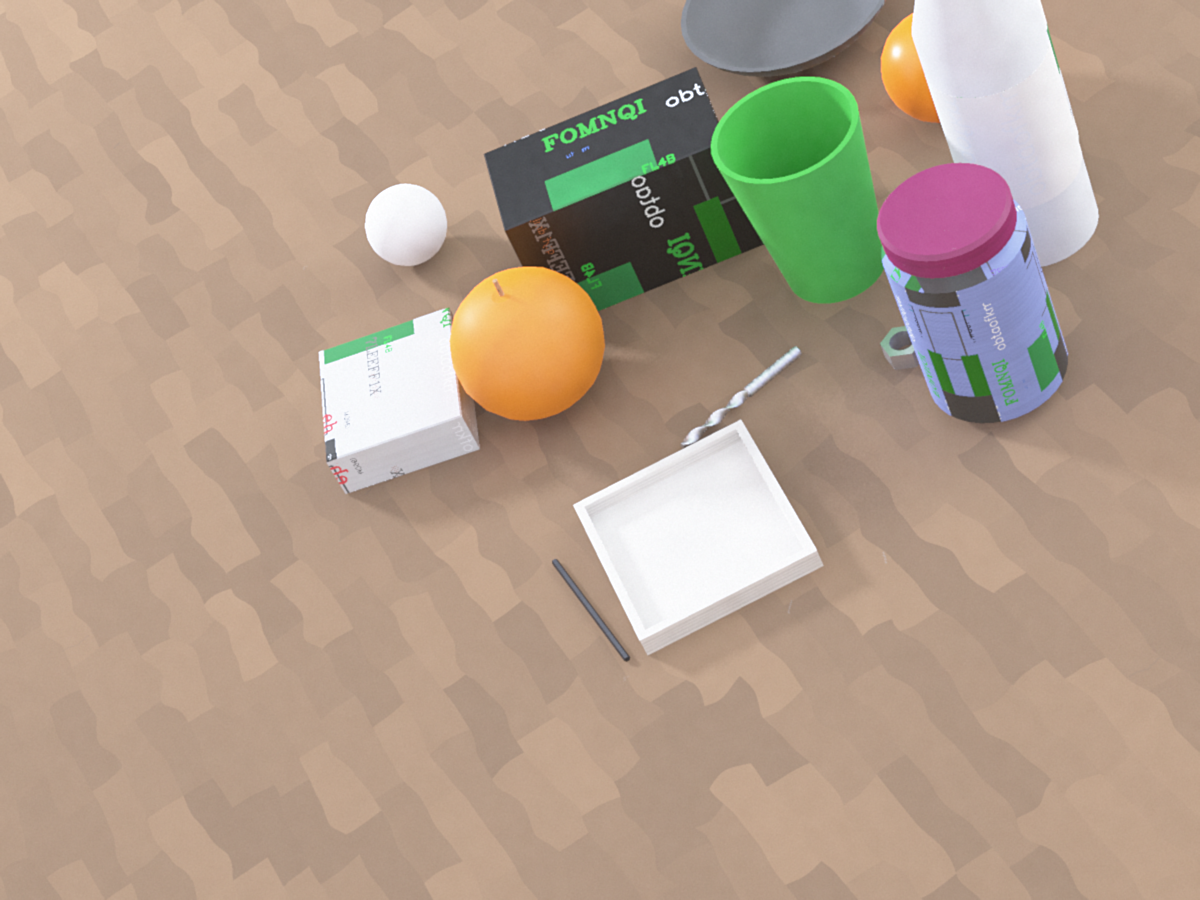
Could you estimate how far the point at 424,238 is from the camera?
150.1 cm

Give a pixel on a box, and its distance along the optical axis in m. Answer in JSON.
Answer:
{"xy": [623, 193], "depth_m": 1.402}

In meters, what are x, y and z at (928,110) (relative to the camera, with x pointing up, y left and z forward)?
(0.176, -0.170, 1.433)

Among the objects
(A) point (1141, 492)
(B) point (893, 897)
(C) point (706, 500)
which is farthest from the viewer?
(C) point (706, 500)

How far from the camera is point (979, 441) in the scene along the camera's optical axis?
1304 mm

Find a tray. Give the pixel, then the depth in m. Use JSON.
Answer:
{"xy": [697, 537], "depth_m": 1.319}

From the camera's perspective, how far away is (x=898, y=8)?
1536mm

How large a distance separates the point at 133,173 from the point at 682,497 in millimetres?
503

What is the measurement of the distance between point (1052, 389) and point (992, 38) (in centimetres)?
16.6

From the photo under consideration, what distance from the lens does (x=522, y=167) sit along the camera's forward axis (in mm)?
1431

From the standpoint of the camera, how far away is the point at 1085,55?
145.8cm

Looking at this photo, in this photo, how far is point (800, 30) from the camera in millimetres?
1545

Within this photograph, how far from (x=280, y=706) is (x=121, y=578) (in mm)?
148

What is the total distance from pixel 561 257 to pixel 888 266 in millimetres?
223

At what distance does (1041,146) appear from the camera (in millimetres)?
1314

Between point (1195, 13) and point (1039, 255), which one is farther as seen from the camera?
point (1195, 13)

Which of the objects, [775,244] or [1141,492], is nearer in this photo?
[1141,492]

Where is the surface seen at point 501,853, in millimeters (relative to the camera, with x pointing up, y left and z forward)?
(-180, 44, 1237)

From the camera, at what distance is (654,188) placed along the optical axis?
1404mm
